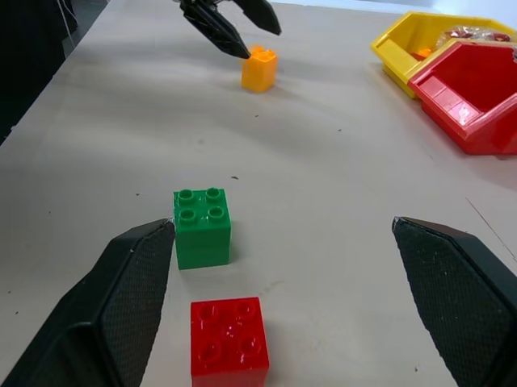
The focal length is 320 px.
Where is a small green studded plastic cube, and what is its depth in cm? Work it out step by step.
Position in the image: (202, 214)
Endpoints: (200, 190), (205, 266)
Size in the image = √((205 − 200)² + (266 − 190)²) = 76 px
Physical size ≈ 4.6 cm
Distance from the camera = focal length × physical size ÷ size in the image = 320 × 4.6 ÷ 76 = 19.4 cm
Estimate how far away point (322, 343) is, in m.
0.168
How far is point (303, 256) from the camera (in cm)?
20.7
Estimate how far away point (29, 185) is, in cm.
22.4
